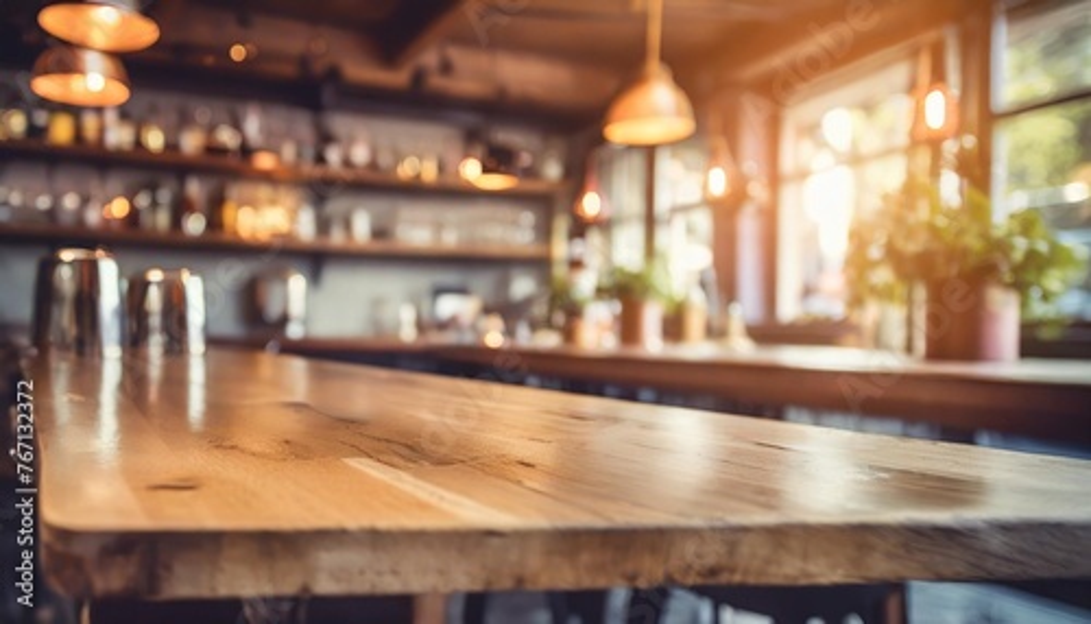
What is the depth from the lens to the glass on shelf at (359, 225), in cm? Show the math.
Edge pixels: (360, 207), (360, 242)
Actual size across the line of sight ≈ 23.9 cm
Size in the image = 242 − 207 = 35 px
Focal length ≈ 880 px
Distance from the camera = focal length × actual size ÷ size in the image = 880 × 23.9 ÷ 35 = 600.9 cm
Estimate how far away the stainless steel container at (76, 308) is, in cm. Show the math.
Edge pixels: (82, 248), (82, 354)
Actual size across the line of sight ≈ 26.5 cm
Size in the image = 354 − 248 = 106 px
Distance from the camera = focal length × actual size ÷ size in the image = 880 × 26.5 ÷ 106 = 220.0 cm
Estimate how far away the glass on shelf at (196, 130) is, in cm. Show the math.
Edge pixels: (198, 104), (189, 156)
Actual size across the line of sight ≈ 32.3 cm
Size in the image = √((198 − 189)² + (156 − 104)²) = 53 px
Distance from the camera = focal length × actual size ÷ size in the image = 880 × 32.3 ÷ 53 = 536.3 cm
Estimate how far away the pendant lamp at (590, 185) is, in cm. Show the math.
Edge pixels: (594, 149), (596, 222)
Actual size across the line of sight ≈ 39.0 cm
Size in the image = √((596 − 594)² + (222 − 149)²) = 73 px
Distance from the camera = focal length × actual size ÷ size in the image = 880 × 39.0 ÷ 73 = 470.1 cm
